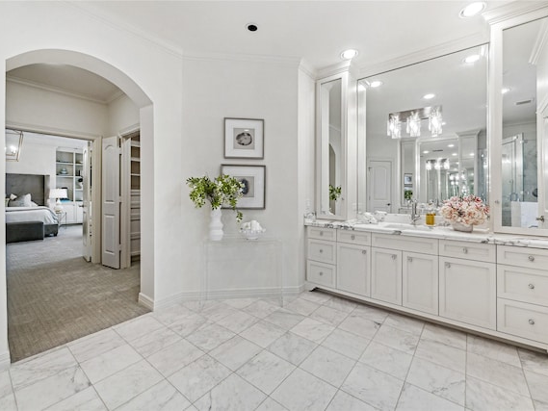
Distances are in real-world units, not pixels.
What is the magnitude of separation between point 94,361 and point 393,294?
257cm

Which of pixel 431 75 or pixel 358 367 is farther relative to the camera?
pixel 431 75

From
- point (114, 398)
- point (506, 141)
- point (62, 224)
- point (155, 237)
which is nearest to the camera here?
point (114, 398)

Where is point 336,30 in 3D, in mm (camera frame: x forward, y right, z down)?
(2505, 610, -1696)

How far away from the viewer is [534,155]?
81.2 inches

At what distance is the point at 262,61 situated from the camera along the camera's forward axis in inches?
118

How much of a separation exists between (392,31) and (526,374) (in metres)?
2.98

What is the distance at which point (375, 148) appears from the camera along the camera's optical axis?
10.6 ft

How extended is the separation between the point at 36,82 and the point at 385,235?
5089mm

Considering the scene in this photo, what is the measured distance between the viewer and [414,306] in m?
2.42

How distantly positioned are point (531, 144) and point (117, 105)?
5.25 metres

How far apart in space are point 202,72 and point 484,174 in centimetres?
312

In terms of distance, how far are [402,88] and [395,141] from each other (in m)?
0.60

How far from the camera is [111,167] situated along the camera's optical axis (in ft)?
14.0

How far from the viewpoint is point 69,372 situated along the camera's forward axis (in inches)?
71.3

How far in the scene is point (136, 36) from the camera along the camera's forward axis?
8.42 feet

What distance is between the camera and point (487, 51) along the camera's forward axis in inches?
94.2

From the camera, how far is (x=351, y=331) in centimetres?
227

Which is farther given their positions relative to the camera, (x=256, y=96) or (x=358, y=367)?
(x=256, y=96)

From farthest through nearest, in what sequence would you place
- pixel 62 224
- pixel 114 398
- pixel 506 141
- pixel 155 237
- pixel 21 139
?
pixel 62 224 → pixel 21 139 → pixel 155 237 → pixel 506 141 → pixel 114 398

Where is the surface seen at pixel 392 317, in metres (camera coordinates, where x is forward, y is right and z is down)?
(2.53, 1.17, 1.10)

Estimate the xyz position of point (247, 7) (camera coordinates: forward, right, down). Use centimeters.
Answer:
(223, -22, -169)
